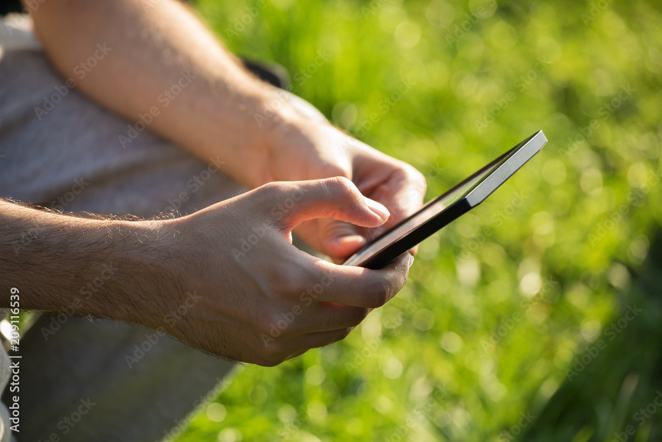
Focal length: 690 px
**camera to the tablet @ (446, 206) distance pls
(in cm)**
41.5 cm

